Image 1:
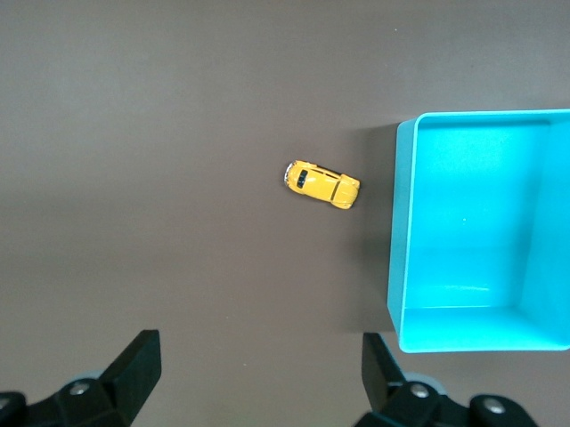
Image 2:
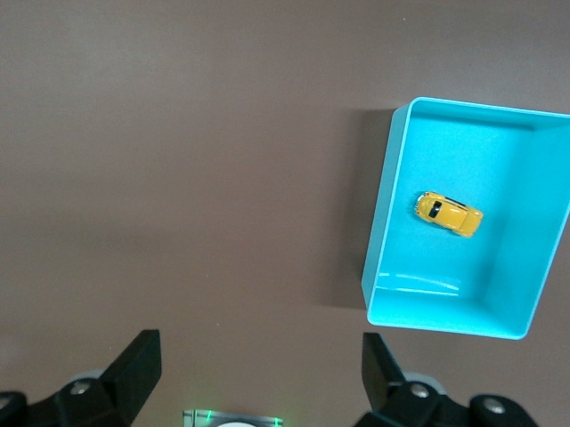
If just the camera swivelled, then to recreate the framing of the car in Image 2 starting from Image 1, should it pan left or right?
Left
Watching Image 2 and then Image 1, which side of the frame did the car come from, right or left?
Right
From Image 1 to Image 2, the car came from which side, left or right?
Left
